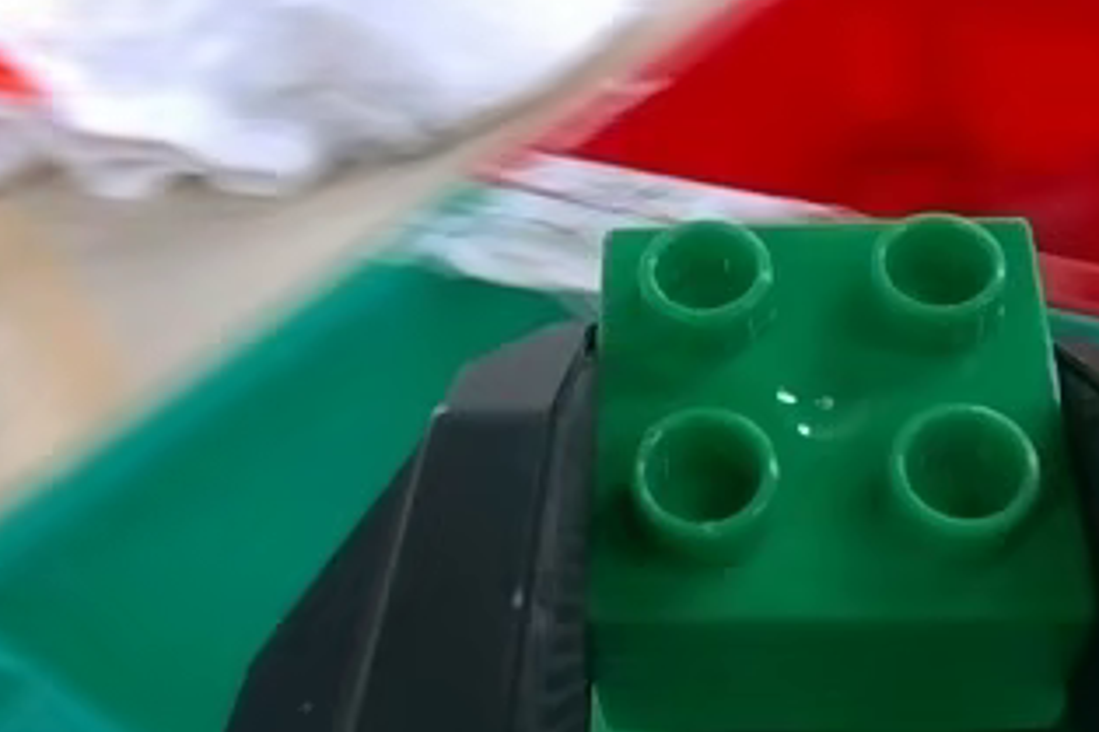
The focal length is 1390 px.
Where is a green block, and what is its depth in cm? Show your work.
Pixel: (831, 460)
Opposite edges: (834, 222), (834, 730)
Apparent size = 730 − 222 = 508 px
Physical size ≈ 3.5 cm
Depth = focal length × physical size / apparent size = 1390 × 3.5 / 508 = 9.6 cm
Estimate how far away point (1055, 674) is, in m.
0.08
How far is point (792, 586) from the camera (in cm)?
8.4
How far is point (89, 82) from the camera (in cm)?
47.8
